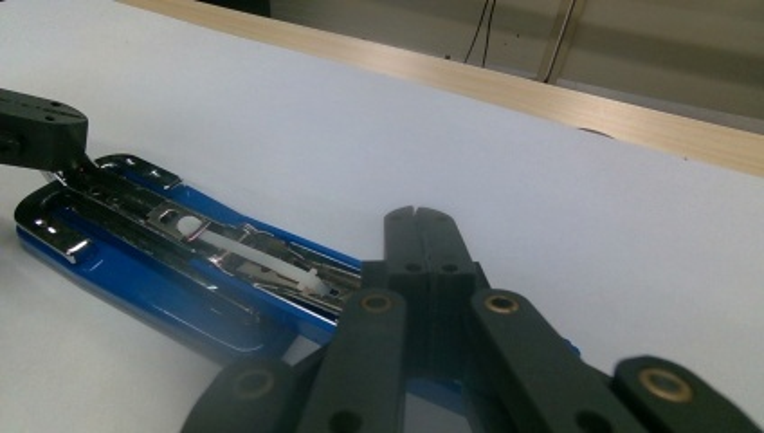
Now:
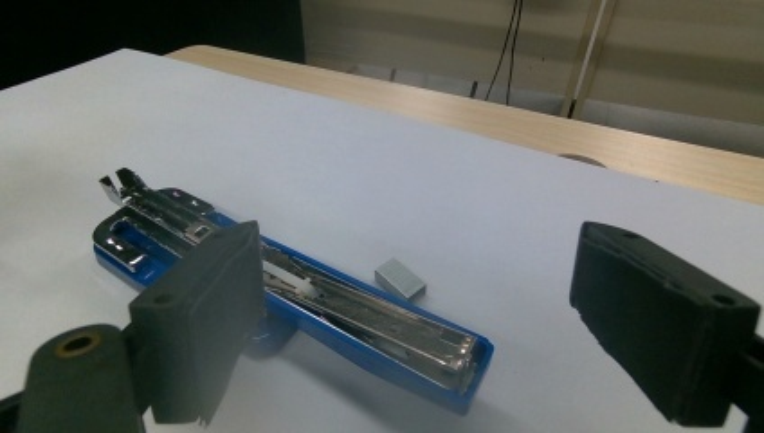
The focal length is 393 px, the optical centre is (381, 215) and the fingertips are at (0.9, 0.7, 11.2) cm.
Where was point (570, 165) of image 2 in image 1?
[586, 137]
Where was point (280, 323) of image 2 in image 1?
[279, 330]
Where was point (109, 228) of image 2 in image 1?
[36, 205]
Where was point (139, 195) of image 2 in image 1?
[87, 176]
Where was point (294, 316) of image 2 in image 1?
[295, 318]
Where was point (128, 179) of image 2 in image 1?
[66, 152]
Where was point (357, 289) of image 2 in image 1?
[380, 280]
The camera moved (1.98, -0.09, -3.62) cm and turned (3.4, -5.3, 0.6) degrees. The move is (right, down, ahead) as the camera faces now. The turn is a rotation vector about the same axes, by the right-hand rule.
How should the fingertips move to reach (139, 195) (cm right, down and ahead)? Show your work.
Match in image 1: (87, 176)
Lens distortion: small
Corrected for the turn = (87, 176) rotated by (-3.4, 5.3, -0.6) degrees = (141, 204)
Disparity in y = 204 - 195 = 9 px, too small to triangulate
Estimated depth: about 20.3 cm
Right of the camera = (x - centre x) * depth / focal length = (139 - 381) * 20.3 / 393 = -12.5 cm
Down from the camera = (y - centre y) * depth / focal length = (195 - 215) * 20.3 / 393 = -1.0 cm
Offset = (right, down, depth) - fingertips = (-12.5, -1.0, 20.3) - (0.9, 0.7, 11.2) = (-13.4, -1.7, 9.1) cm
Would the fingertips close on that exact spot? no
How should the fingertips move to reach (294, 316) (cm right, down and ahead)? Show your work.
Match in image 1: (295, 318)
Lens distortion: small
Corrected for the turn = (295, 318) rotated by (-3.4, 5.3, -0.6) degrees = (332, 342)
Disparity in x = 332 - 294 = 38 px
Pixels from centre = 332 - 381 = -49 px
Depth = (focal length * move right - pixels from centre * move ahead) / disparity = (393 * 1.98 - (-49) * (-3.62)) / 38 = (778.14 - 177.38) / 38 = 600.76 / 38 = 15.8 cm
Right of the camera = (x - centre x) * depth / focal length = (294 - 381) * 15.8 / 393 = -3.5 cm
Down from the camera = (y - centre y) * depth / focal length = (316 - 215) * 15.8 / 393 = 4.1 cm
Offset = (right, down, depth) - fingertips = (-3.5, 4.1, 15.8) - (0.9, 0.7, 11.2) = (-4.4, 3.4, 4.6) cm
Would the fingertips close on that exact spot? no
